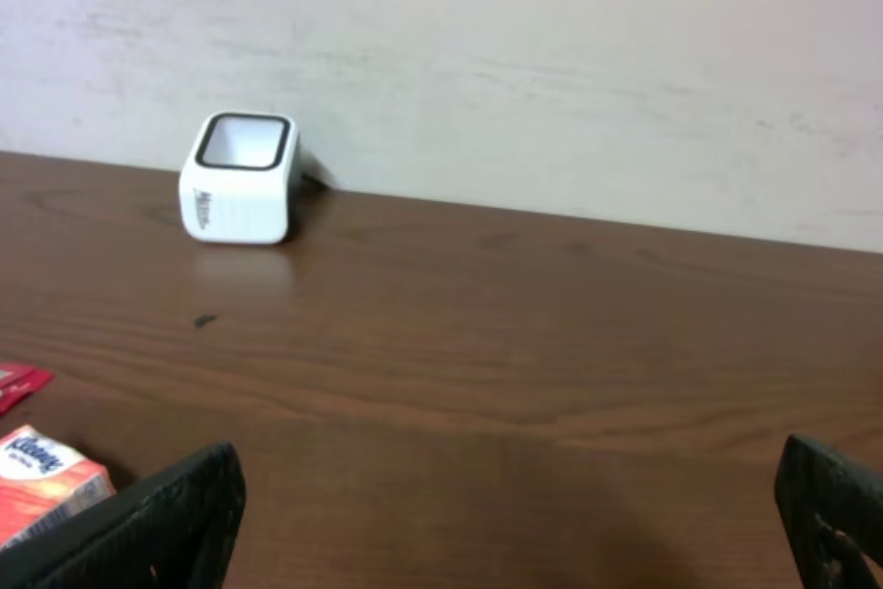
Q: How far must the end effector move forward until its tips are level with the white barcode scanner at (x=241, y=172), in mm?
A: 380 mm
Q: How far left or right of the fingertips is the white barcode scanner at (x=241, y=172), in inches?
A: Left: 8.8 in
